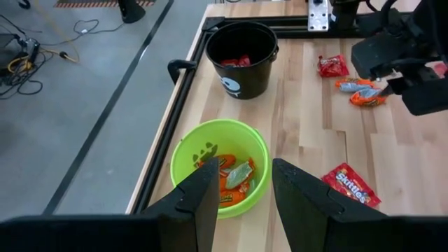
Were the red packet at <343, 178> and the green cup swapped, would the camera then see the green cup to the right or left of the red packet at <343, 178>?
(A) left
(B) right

(B) right

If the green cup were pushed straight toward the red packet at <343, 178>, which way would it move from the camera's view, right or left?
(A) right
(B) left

(A) right

